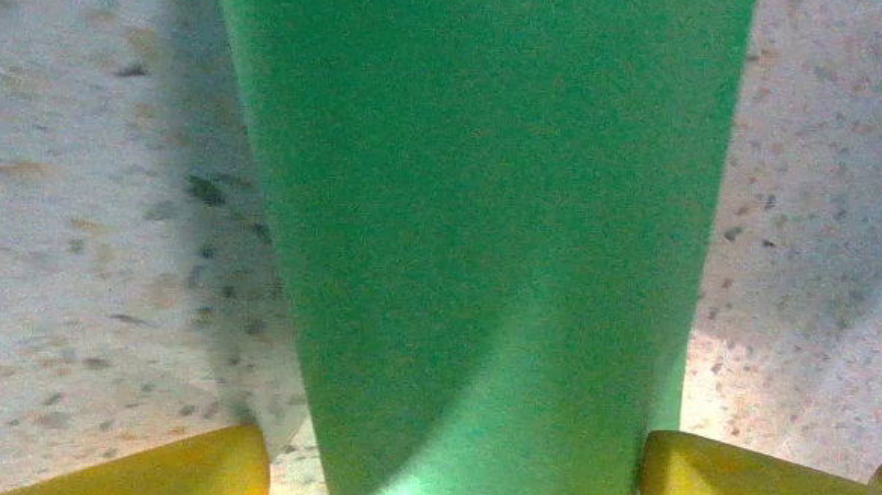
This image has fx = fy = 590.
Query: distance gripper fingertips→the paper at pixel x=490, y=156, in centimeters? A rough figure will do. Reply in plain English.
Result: I estimate 5 cm.
